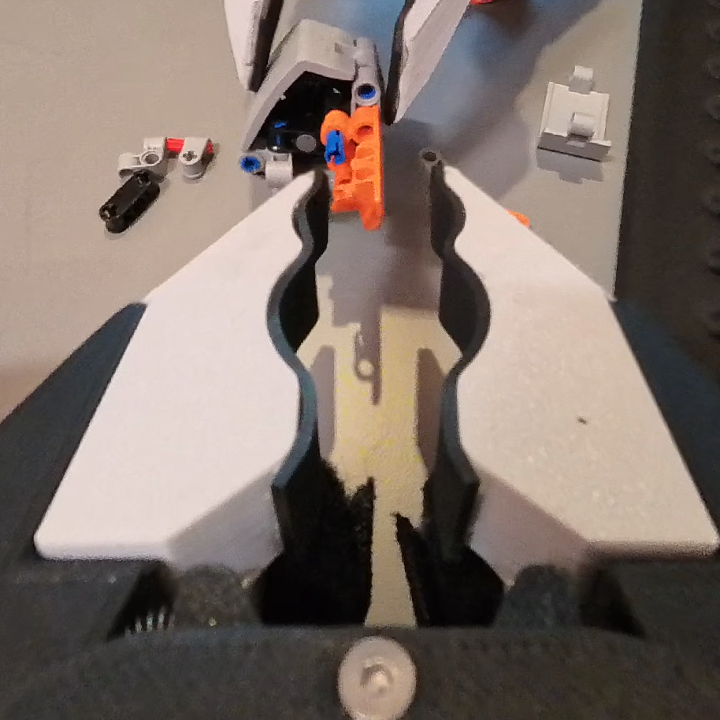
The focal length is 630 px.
distance camera to the surface at (533, 292): 9.4 cm
camera-to-surface at (497, 46) distance: 24.6 cm
distance from the surface at (75, 47) to the surface at (500, 335): 24.0 cm
the surface at (75, 47) distance to camera: 24.2 cm
distance between the surface at (359, 534) and the surface at (61, 116): 18.3 cm
the surface at (61, 116) depth (from camera): 22.8 cm
sensor-to-surface at (500, 335) distance: 8.8 cm
